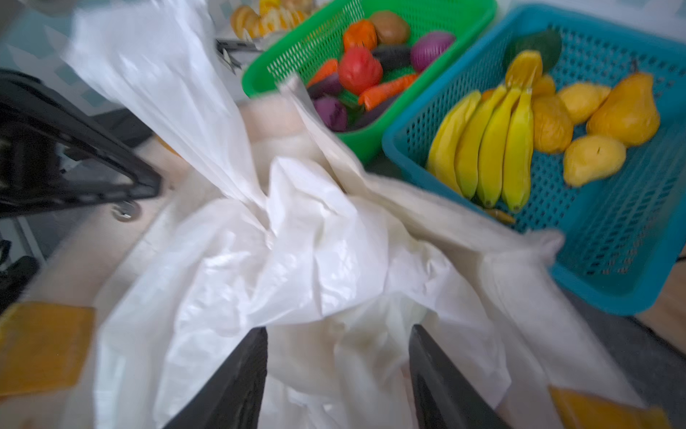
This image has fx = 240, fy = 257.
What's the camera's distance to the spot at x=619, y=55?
327 millimetres
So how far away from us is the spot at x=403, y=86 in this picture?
405 millimetres
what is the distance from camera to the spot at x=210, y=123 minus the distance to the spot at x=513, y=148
-219 millimetres
